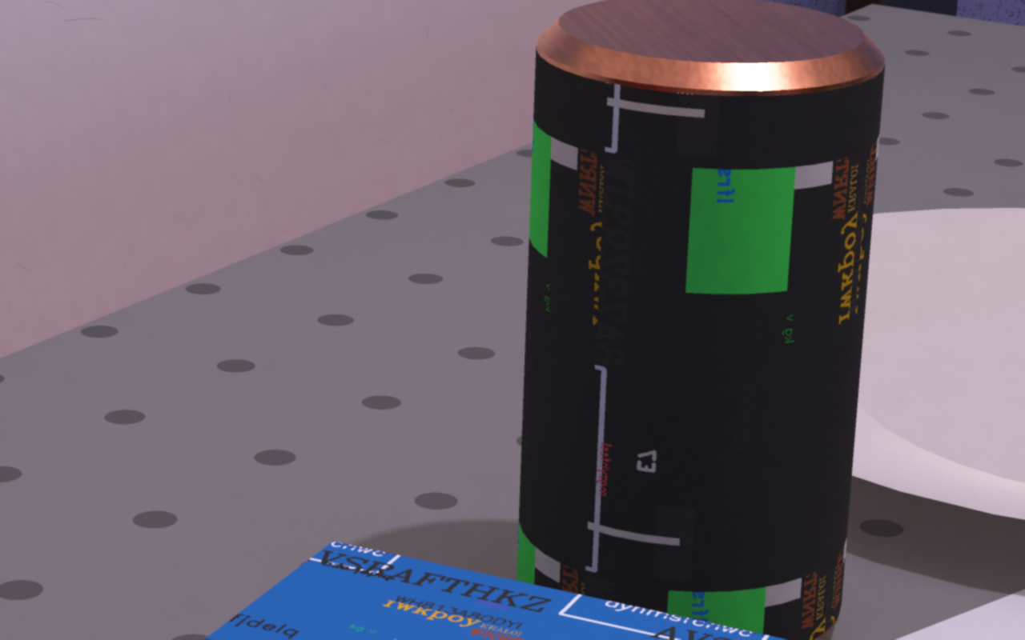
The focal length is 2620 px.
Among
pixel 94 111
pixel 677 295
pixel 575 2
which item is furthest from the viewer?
pixel 575 2

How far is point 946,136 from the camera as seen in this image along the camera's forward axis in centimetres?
90.7

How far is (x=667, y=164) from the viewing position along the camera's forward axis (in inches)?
18.57

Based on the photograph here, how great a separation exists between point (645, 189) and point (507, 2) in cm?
55.7

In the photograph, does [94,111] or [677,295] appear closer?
[677,295]

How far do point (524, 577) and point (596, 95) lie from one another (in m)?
0.105

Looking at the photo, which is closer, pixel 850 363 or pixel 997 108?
pixel 850 363

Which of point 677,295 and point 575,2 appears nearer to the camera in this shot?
point 677,295

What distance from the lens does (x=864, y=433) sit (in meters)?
0.611

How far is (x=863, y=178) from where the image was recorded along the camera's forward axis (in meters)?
0.488

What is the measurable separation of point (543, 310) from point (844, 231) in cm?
5.9

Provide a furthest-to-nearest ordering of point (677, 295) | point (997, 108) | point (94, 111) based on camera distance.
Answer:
point (997, 108), point (94, 111), point (677, 295)

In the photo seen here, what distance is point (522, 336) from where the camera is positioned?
69.4cm

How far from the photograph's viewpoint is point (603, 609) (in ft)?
1.462

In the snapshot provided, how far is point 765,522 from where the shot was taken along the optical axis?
0.496 meters

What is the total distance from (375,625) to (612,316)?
0.082 meters

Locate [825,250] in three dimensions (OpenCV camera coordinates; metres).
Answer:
(0.058, -0.013, 0.484)

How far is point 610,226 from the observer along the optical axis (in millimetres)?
480

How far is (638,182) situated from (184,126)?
1.335 feet

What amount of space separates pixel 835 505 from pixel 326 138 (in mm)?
453

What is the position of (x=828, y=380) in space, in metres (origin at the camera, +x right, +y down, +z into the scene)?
(0.060, 0.011, 0.495)

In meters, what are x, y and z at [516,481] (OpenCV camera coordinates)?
(0.001, 0.037, 0.599)

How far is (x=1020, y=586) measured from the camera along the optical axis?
0.553 metres
